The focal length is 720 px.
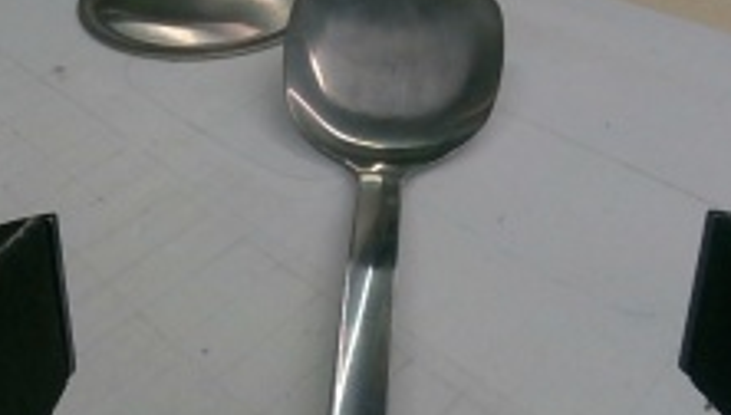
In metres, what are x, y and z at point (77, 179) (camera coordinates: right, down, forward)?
(-0.118, -0.011, 0.283)

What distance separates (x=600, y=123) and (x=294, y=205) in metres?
0.139

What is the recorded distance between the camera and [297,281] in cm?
24.7

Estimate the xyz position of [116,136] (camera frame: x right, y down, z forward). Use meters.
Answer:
(-0.109, -0.031, 0.304)

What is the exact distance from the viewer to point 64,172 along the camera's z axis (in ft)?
0.939

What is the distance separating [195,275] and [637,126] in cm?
19.6

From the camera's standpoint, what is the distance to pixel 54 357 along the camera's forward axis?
87 millimetres

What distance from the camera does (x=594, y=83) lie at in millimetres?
341

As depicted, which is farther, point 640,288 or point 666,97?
point 666,97

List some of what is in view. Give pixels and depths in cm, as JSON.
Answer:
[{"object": "spatula", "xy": [377, 153], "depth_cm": 28.8}]

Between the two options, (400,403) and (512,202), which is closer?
(400,403)

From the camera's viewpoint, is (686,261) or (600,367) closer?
(600,367)

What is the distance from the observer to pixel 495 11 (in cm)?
32.1

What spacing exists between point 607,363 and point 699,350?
0.453ft

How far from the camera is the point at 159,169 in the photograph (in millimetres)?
289

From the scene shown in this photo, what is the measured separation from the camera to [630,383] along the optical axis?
22.0cm

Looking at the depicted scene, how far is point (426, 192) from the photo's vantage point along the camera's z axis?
0.282 m

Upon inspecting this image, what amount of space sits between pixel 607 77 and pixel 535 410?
0.617 feet
